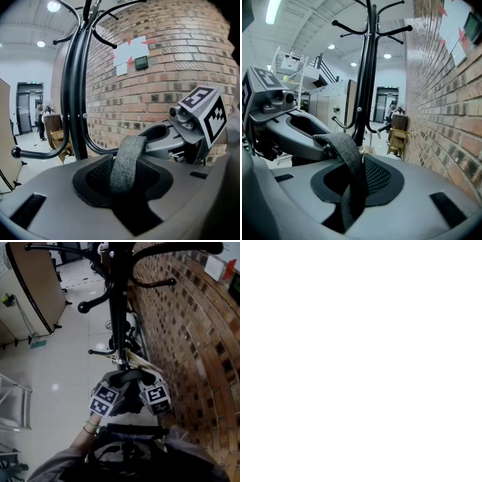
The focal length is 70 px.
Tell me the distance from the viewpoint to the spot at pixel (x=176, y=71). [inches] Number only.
11.2
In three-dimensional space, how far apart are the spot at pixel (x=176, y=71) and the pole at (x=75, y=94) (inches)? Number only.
19.2
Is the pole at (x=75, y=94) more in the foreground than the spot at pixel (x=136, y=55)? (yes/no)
Yes.
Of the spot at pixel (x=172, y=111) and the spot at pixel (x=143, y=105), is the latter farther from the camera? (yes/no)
Yes.
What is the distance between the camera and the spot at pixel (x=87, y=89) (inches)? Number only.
29.2
